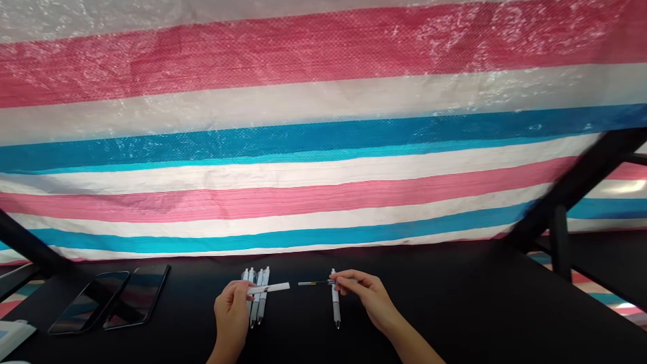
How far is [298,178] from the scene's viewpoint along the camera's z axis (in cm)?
34.3

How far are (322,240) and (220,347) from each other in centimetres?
28.3

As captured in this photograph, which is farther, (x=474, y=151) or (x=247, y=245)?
(x=247, y=245)

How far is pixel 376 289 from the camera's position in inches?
13.01

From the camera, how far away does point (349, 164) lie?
348 mm

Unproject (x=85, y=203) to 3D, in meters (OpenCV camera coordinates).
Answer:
(-0.401, 0.045, 0.304)

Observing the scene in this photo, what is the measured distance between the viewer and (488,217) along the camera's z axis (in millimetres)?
547

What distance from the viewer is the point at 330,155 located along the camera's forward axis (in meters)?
0.329

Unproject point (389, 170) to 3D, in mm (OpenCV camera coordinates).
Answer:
(101, -21, 367)

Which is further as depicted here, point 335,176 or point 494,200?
point 494,200

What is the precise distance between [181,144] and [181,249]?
1.037 feet

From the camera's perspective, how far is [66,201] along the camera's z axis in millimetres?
297

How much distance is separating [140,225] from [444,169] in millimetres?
542

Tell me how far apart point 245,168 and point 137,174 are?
0.186 meters

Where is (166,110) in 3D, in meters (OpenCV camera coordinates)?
(-0.194, -0.118, 0.255)

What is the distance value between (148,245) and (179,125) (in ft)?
1.165

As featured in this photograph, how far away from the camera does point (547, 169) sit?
1.624ft

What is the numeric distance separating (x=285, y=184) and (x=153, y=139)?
201mm

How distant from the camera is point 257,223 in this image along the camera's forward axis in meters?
0.377

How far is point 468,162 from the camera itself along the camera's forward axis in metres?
0.398

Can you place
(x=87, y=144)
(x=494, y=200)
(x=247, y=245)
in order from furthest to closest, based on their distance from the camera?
(x=494, y=200) > (x=247, y=245) > (x=87, y=144)

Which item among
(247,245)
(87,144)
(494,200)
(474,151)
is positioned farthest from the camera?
(494,200)
